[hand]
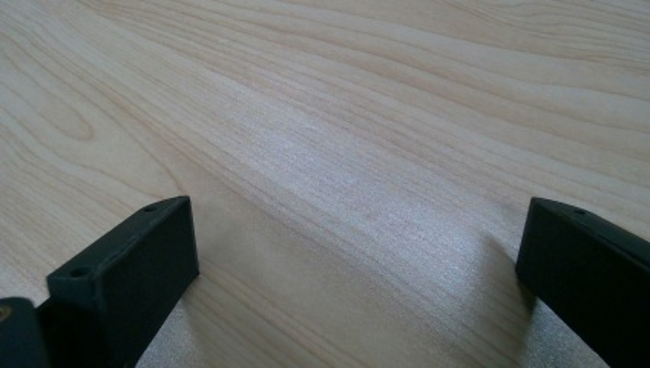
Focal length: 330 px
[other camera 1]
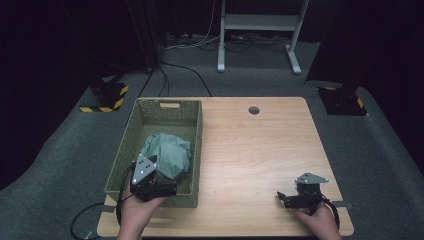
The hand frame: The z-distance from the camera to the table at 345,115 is 0.12 metres.
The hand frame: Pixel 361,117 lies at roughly 0.12 metres from the camera.
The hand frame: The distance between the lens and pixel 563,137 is 0.12 metres.
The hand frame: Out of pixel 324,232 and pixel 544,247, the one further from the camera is pixel 324,232.
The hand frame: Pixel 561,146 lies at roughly 0.12 metres from the camera.
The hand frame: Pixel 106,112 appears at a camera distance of 0.12 metres.
